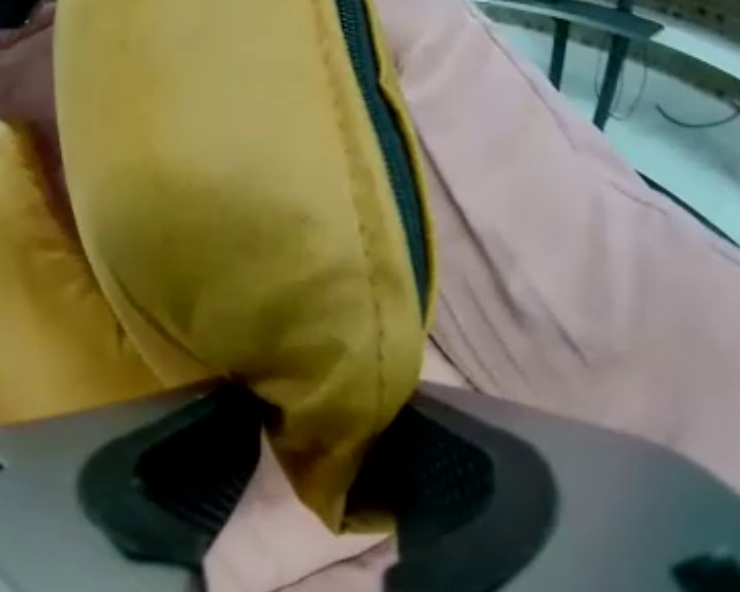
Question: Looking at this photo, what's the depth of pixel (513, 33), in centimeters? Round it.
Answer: Pixel (513, 33) sits about 120 centimeters away.

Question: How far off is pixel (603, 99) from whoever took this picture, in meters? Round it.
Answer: Close to 0.77 meters.

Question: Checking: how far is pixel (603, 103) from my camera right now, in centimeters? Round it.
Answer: It's about 77 centimeters away.

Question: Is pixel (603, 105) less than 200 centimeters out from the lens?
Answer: yes

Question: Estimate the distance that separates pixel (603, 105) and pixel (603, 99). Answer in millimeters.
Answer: Just about 20 millimeters.

